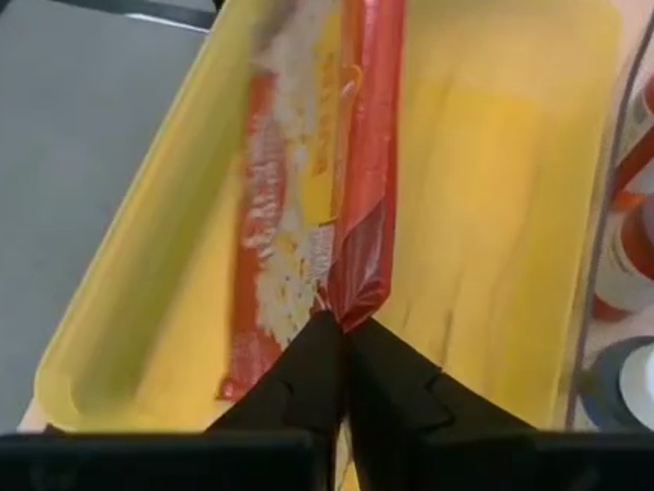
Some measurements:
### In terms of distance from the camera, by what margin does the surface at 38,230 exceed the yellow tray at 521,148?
It's 0.70 meters deeper.

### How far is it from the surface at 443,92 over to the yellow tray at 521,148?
About 0.06 meters apart.

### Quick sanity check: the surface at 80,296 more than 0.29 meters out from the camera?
no

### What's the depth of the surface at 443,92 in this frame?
Roughly 0.29 meters.

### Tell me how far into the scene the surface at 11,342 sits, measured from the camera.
0.90 meters, roughly.

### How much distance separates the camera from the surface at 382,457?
0.07 meters from the camera.

